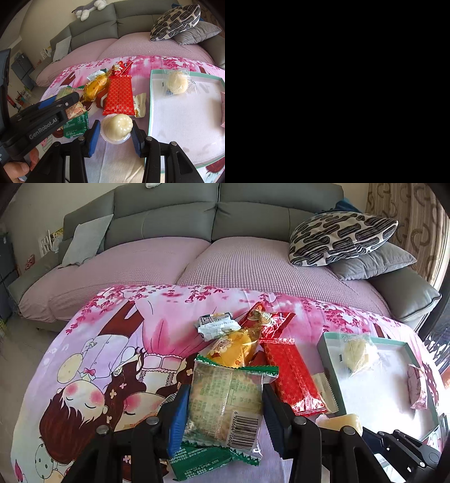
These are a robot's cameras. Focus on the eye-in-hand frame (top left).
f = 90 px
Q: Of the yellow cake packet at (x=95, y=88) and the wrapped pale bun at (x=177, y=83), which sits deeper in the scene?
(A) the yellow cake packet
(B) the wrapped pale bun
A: A
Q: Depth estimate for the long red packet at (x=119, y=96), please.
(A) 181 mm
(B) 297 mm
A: A
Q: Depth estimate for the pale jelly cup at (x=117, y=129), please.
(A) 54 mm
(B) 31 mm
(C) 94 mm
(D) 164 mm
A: C
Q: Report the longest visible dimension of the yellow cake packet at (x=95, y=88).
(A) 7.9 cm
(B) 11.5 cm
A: B
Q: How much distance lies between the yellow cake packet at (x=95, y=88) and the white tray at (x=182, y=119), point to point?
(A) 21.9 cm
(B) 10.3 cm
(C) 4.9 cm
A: A
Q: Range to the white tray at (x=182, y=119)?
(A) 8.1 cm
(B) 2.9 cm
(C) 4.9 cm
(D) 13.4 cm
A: D
